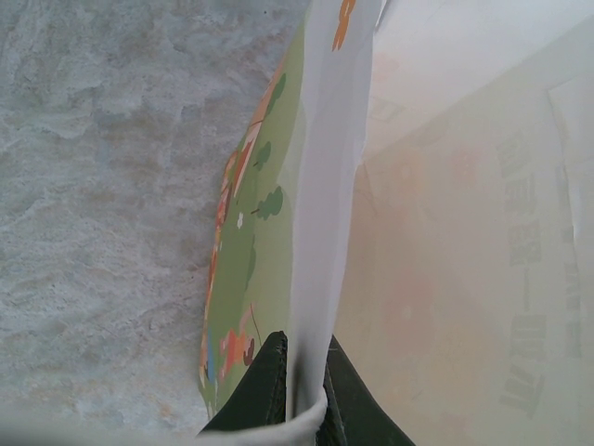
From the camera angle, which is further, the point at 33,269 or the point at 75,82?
the point at 75,82

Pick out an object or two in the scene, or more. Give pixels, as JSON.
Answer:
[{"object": "white paper wall", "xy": [320, 233]}]

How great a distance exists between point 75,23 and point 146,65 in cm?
6.6

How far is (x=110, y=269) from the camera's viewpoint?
0.290 m

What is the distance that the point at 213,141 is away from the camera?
33.4cm

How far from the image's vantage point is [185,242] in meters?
0.311

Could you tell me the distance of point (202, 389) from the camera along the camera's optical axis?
0.898 ft

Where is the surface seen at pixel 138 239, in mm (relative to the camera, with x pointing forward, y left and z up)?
(300, 130, -12)

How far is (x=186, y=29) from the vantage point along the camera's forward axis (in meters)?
0.344

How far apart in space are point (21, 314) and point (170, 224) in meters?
0.125

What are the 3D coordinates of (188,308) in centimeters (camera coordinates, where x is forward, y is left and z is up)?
(30.3, 8.9, -7.0)

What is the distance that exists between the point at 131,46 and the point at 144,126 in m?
0.077

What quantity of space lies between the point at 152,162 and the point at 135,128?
1.30 inches

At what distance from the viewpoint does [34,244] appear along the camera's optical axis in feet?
0.906

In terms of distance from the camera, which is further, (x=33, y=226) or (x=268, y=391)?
(x=33, y=226)

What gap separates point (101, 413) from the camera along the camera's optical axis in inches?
10.67

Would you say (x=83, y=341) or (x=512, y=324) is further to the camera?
(x=83, y=341)

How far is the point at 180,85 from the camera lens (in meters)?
0.333
